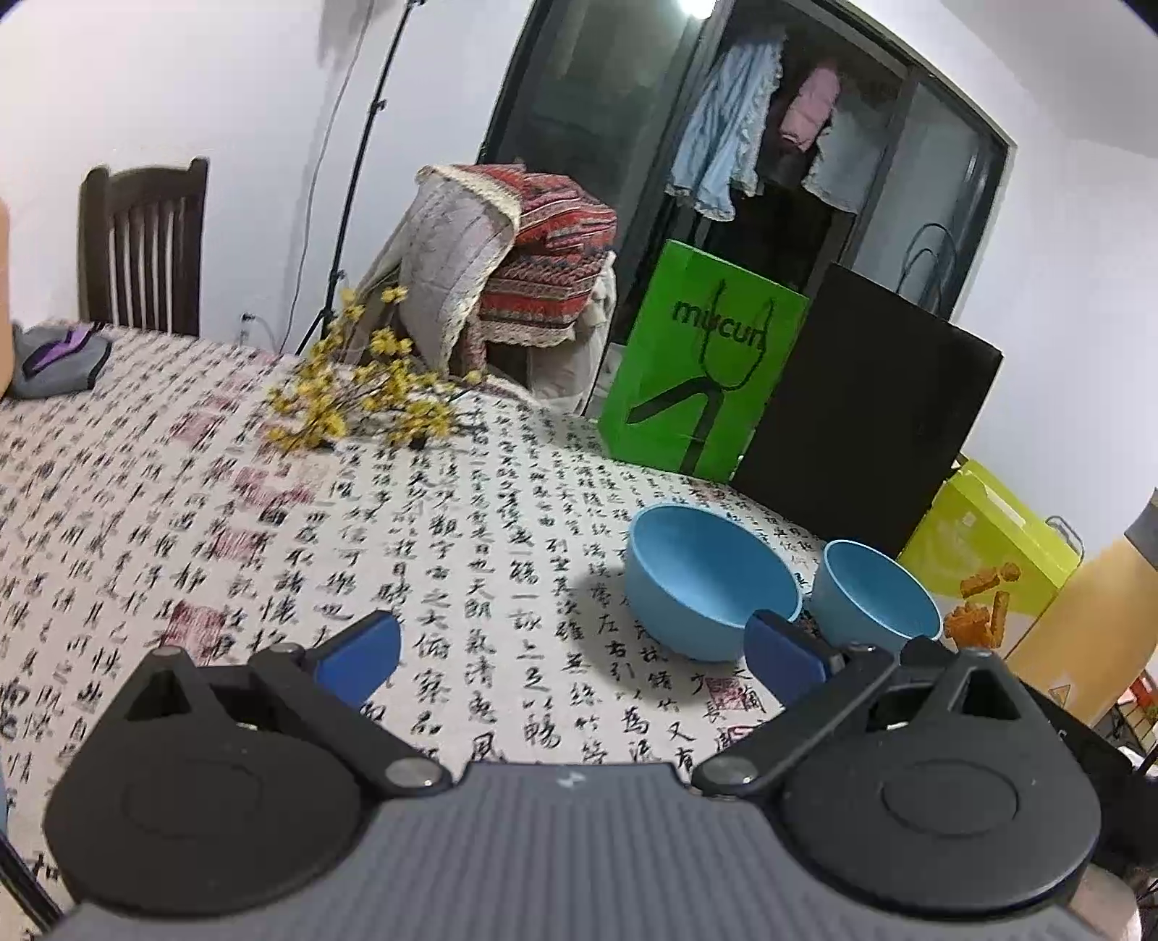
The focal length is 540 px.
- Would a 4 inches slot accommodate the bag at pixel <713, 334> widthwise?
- no
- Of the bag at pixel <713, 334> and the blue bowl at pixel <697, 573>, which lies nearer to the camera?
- In this photo, of the bag at pixel <713, 334> and the blue bowl at pixel <697, 573>, the one closer to the camera is the blue bowl.
